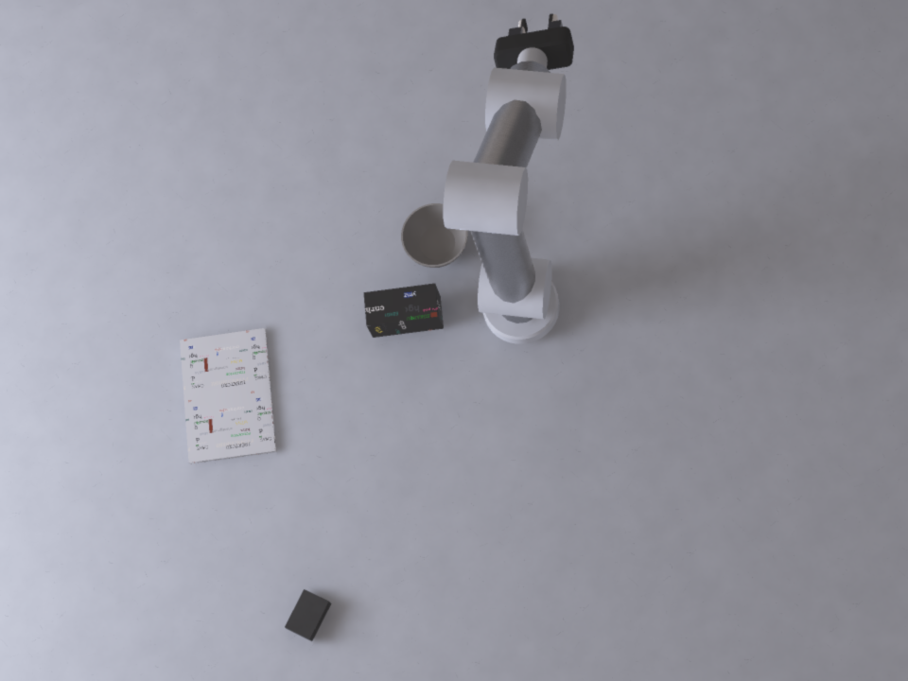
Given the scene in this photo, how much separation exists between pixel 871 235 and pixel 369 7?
3.329 ft

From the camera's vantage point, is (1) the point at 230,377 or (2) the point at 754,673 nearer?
(2) the point at 754,673

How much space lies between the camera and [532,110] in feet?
10.86

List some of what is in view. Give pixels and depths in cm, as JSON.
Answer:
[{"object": "bowl", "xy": [431, 237], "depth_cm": 384.7}]

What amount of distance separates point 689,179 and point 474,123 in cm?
40.3

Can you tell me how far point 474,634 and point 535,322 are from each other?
54.9 centimetres

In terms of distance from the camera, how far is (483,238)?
3309 millimetres

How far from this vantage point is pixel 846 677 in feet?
11.61

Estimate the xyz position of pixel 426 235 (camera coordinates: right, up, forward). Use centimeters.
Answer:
(-5.0, 18.8, 384.9)

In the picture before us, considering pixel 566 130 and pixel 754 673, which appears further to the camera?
pixel 566 130

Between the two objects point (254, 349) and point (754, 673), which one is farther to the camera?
point (254, 349)

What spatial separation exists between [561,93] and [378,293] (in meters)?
0.59

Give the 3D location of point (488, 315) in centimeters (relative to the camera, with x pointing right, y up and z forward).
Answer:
(6.0, 4.4, 375.9)

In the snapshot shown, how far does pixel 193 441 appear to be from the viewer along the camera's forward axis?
3.78 m

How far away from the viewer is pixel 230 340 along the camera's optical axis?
12.565 feet

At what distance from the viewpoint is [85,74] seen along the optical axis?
4.03 m

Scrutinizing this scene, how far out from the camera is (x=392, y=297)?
3748mm

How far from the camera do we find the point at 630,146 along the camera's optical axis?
3.86 metres
